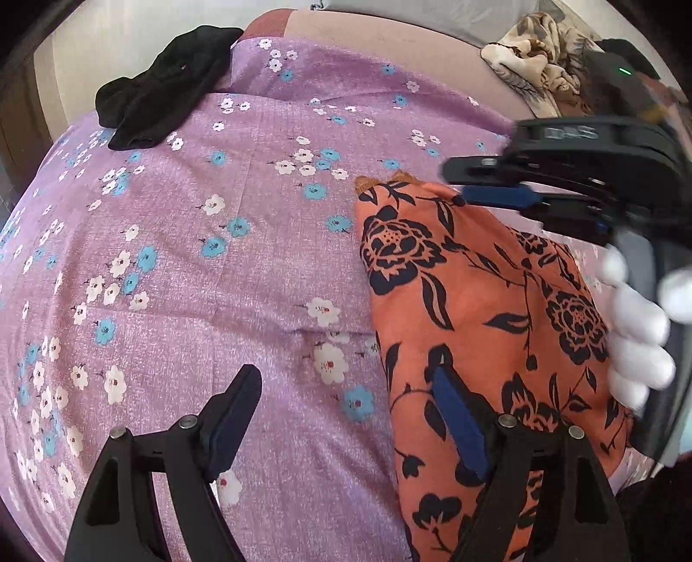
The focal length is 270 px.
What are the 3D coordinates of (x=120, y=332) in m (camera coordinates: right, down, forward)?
(-0.166, 0.025, 0.143)

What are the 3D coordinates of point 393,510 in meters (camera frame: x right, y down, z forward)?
(0.028, 0.123, 0.116)

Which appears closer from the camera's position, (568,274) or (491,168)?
(491,168)

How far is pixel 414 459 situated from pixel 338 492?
0.052 m

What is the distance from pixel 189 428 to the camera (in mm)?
65

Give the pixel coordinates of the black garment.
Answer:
(164, 95)

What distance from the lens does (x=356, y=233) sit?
21.9 centimetres

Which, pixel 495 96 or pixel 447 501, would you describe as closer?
pixel 447 501

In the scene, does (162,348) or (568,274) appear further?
(568,274)

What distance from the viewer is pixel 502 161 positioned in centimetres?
10.3

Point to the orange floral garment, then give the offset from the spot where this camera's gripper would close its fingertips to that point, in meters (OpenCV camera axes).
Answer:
(476,303), offset (0.071, -0.032, 0.000)

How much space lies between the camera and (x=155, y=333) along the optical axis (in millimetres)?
149

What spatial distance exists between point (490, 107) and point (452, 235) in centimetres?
43.4

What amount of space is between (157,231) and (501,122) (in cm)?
58.5

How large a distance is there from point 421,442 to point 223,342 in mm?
127

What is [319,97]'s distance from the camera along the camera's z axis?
36.8cm

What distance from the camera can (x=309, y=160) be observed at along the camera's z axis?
27.0 cm

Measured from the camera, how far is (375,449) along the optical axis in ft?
0.452

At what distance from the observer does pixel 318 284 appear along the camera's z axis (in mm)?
191

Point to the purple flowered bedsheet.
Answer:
(216, 260)
